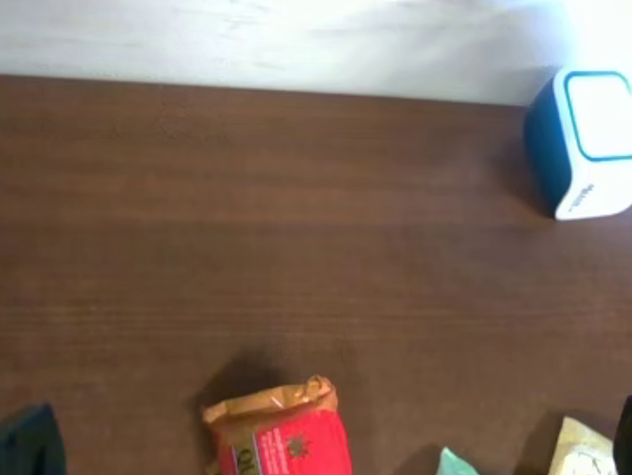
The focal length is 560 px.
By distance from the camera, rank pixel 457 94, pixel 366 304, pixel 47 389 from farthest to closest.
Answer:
pixel 457 94 > pixel 366 304 > pixel 47 389

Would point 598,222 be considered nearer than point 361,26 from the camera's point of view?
No

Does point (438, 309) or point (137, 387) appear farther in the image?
point (438, 309)

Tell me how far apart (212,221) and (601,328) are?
34.7 cm

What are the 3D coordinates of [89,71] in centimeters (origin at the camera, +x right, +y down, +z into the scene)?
(-20.8, -15.2, 52.4)

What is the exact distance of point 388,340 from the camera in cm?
44.2

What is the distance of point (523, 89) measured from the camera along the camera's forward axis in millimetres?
579

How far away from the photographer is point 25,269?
0.426 meters

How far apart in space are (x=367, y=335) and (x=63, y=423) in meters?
0.222

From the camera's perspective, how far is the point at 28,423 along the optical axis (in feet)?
0.305

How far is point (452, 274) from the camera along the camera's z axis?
0.480 metres

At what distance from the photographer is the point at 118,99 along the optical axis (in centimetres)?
51.7

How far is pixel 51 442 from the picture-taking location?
3.89 inches

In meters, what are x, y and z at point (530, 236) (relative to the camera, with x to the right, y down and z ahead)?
(0.200, -0.001, 0.513)

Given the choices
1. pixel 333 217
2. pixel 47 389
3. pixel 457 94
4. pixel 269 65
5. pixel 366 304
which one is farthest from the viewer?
pixel 457 94

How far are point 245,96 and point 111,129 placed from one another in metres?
0.126

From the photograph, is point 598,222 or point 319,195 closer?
point 319,195

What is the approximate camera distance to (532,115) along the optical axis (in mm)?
537

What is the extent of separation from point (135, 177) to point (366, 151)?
8.19 inches

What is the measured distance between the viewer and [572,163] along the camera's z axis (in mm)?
480

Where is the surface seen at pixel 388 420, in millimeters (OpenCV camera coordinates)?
(54, 134, 410)

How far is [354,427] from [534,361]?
0.161 m

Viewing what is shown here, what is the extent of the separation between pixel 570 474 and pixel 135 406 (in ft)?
1.006
